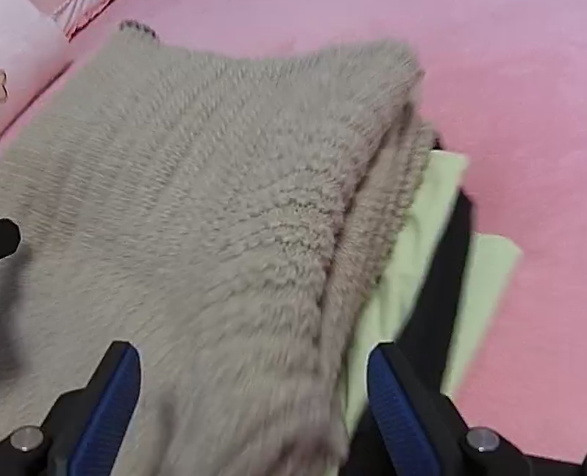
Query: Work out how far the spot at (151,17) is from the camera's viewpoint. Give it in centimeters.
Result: 69.1 centimeters
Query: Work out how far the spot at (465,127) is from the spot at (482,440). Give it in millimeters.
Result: 255 millimeters
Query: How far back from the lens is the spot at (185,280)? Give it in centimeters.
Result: 16.1 centimeters
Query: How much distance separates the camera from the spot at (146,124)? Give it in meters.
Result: 0.213 meters
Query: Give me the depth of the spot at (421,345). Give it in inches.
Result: 6.4 inches
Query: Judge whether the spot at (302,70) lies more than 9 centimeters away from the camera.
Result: yes
